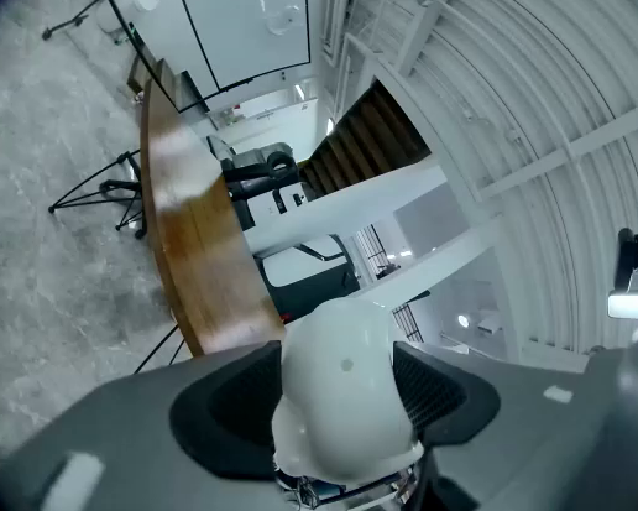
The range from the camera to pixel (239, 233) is 83 centimeters.
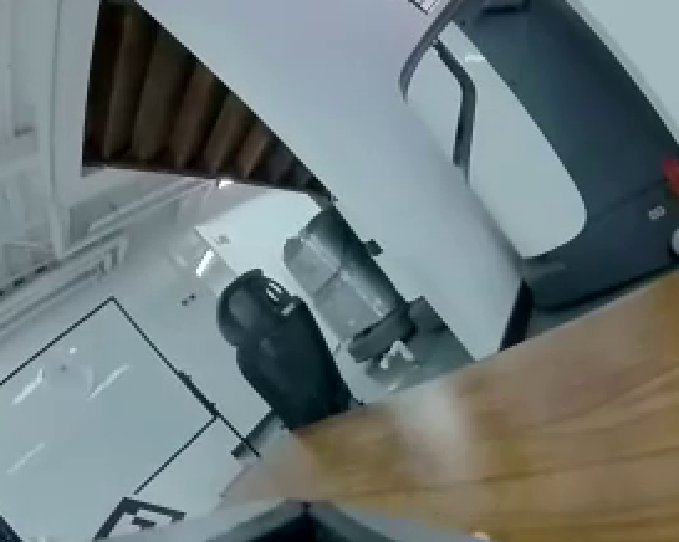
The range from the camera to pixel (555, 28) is 86 centimeters.
